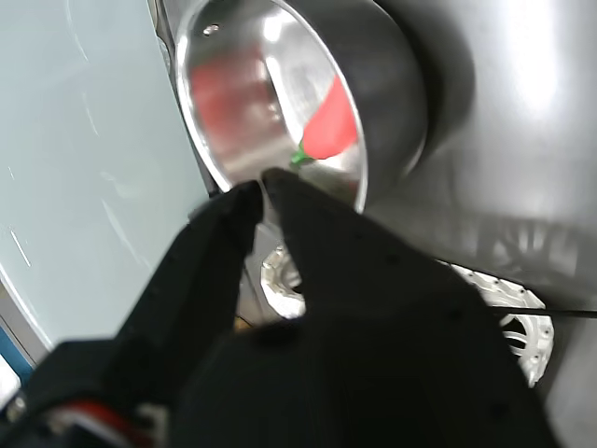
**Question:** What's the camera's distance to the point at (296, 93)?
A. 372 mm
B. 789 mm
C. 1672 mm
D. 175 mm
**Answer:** A. 372 mm

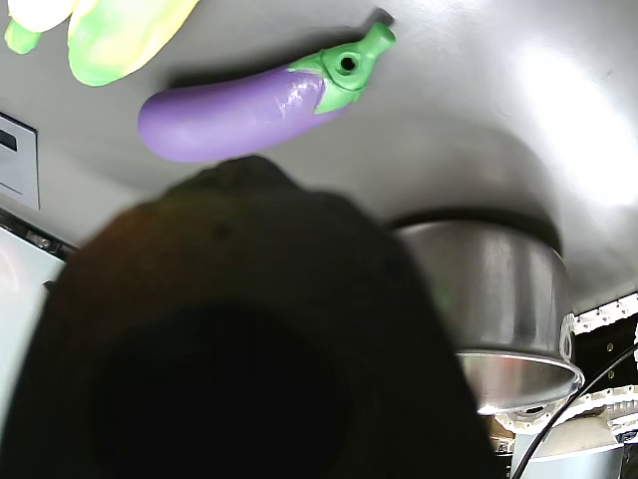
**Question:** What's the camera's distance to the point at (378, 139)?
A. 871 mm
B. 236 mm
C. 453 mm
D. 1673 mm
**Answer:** B. 236 mm

